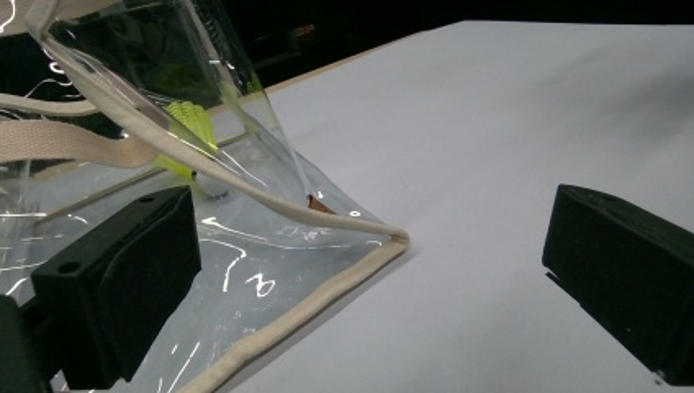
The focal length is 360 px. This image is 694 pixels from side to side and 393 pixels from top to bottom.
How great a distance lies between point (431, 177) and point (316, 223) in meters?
0.12

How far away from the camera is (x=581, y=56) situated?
415 mm

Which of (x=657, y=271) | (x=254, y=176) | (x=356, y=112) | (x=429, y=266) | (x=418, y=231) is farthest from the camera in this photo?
(x=356, y=112)

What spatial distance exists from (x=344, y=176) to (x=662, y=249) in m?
0.22

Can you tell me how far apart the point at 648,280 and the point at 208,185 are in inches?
10.85

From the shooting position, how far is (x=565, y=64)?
40.0 cm

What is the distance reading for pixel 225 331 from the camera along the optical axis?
174 millimetres

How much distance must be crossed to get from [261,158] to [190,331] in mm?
179

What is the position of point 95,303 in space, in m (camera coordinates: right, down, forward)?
(-0.041, 0.017, 0.057)

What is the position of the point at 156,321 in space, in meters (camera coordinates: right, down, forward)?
(-0.038, 0.025, 0.071)

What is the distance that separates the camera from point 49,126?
0.633 ft

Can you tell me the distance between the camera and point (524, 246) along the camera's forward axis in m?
0.19

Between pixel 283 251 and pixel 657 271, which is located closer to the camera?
pixel 657 271

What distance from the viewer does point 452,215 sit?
0.22 meters

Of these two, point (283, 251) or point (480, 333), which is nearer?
point (480, 333)

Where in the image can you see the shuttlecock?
[192,133]

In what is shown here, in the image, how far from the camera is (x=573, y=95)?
332 millimetres

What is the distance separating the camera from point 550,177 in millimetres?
237

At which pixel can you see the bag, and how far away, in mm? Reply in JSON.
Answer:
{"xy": [270, 264], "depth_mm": 209}
